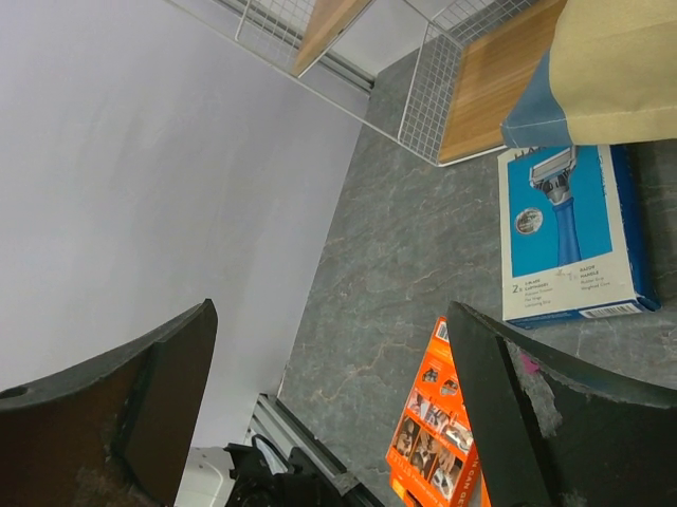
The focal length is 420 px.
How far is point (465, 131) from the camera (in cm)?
54.6
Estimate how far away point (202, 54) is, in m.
0.78
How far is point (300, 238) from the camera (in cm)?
88.0
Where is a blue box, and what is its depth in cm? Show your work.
Location: (572, 242)
Opposite edges: (502, 240), (641, 231)
Size in pixels = √((641 − 502)² + (240 − 231)²) = 139 px
True size ≈ 11.5 cm
Distance from the camera = focal length × true size / size in pixels = 420 × 11.5 / 139 = 34.7 cm
